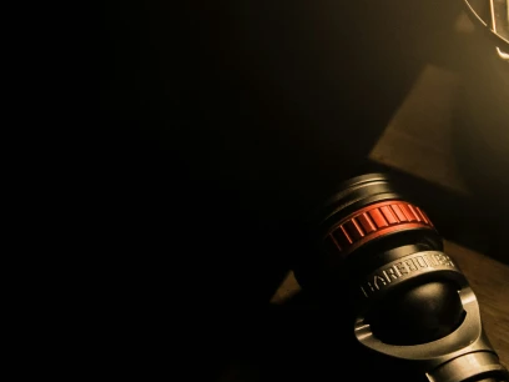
What would you say the width of the flashlight head is?
~45mm
How much does the red ring on flashlight measure along its longest side?
~36mm
Guess the length of the flashlight head.
~64mm
i need the depth for the red ring on flashlight
~523mm
